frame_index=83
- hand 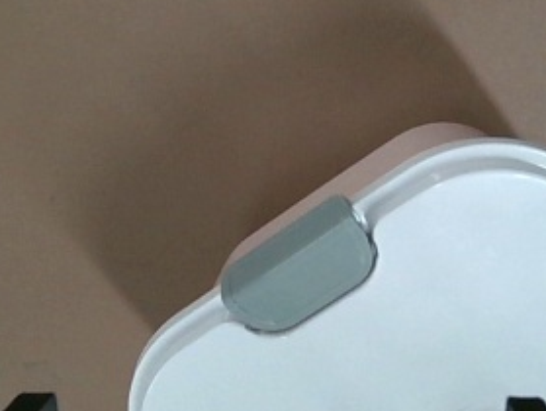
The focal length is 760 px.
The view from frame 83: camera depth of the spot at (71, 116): 45.4 centimetres
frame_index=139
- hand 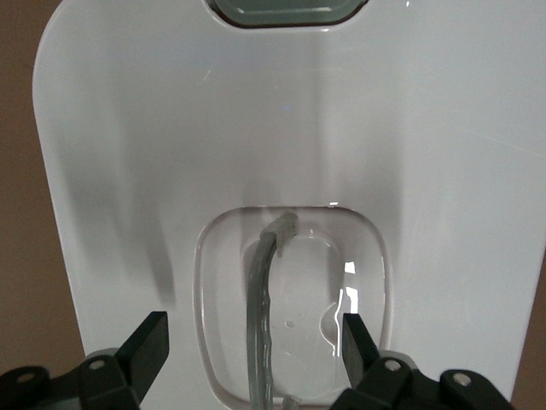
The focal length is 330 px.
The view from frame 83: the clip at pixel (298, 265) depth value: 30.3 centimetres
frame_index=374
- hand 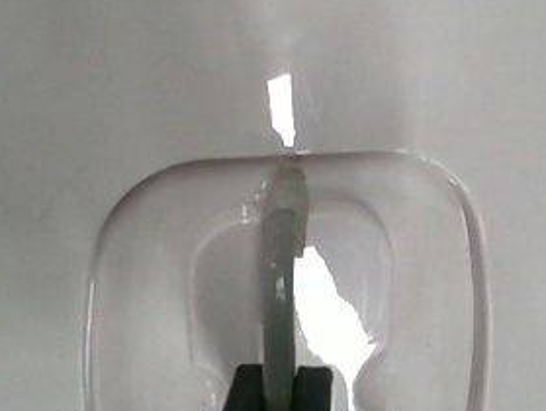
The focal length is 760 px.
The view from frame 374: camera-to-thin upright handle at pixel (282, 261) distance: 16.2 centimetres
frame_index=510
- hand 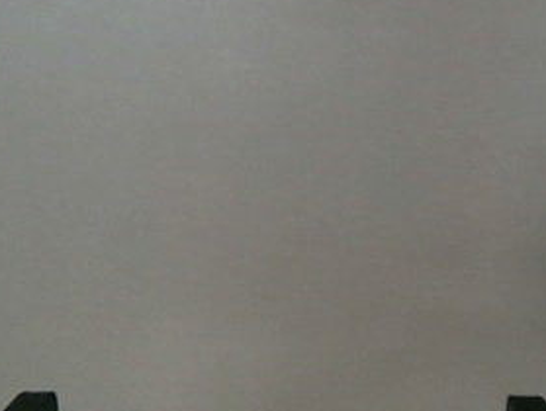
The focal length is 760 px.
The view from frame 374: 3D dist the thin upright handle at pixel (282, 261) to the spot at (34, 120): 6.0 centimetres
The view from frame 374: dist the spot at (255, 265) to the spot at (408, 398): 5.4 centimetres
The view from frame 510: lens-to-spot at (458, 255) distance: 65.9 centimetres
